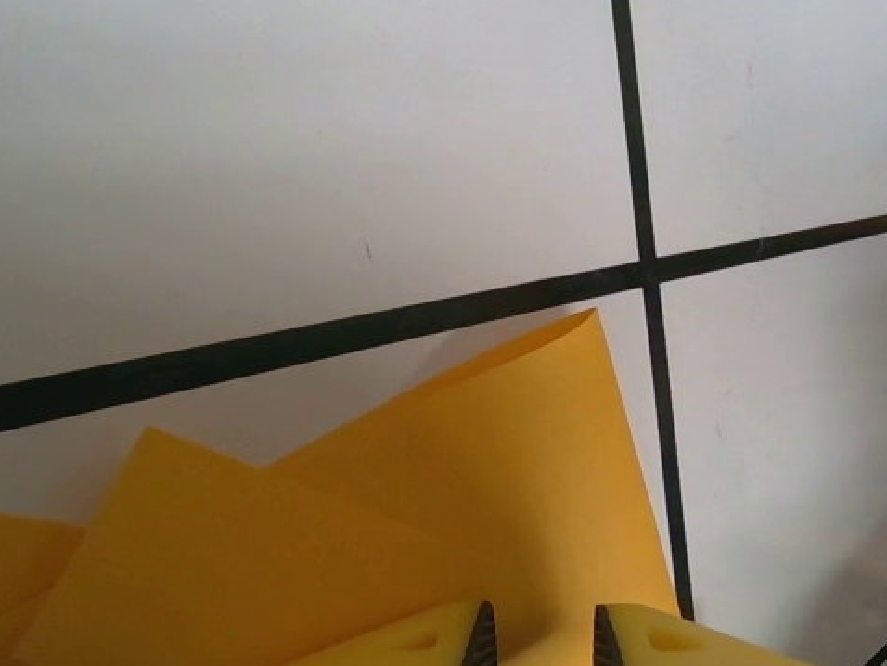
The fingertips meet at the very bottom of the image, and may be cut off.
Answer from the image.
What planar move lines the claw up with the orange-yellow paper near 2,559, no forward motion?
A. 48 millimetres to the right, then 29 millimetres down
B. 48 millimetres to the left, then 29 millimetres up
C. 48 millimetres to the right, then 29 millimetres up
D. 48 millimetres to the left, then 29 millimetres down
B. 48 millimetres to the left, then 29 millimetres up
